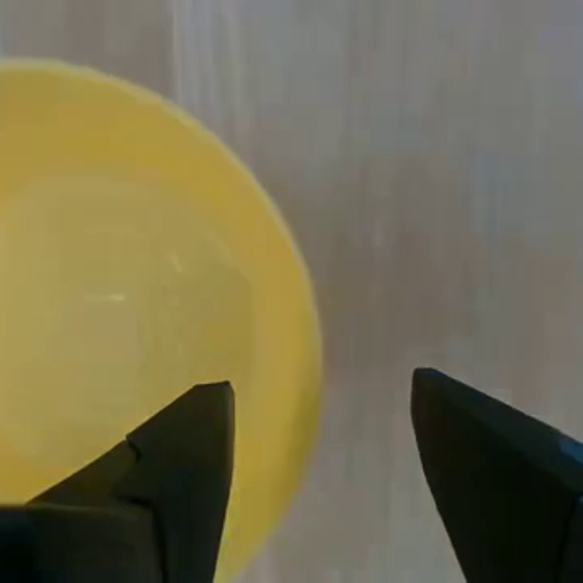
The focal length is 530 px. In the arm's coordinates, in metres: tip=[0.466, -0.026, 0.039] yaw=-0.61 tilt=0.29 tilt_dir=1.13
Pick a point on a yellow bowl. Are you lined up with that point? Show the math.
Yellow bowl: pixel (29, 268)
Spot straight below the gripper: (313, 354)
Offset right in the image ≈ -0.080 m
Offset up in the image ≈ 0.024 m
Image right, in the arm's axes = (cos(yaw), sin(yaw)) = (cos(-0.61), sin(-0.61)) = (0.820, -0.573)
Image up, in the arm's axes = (-sin(yaw), cos(yaw)) = (0.573, 0.820)
Move = offset right · image right + offset up · image up = -0.080 · (0.820, -0.573) + 0.024 · (0.573, 0.820) = (-0.052, 0.066) m
Target = tip + move = (0.466, -0.026) + (-0.052, 0.066) = (0.414, 0.040) m
Distance to move = √((-0.052)² + 0.066²) = 0.084 m
Lined up (within 0.02 m)? 0.084 ≥ 0.02, so no
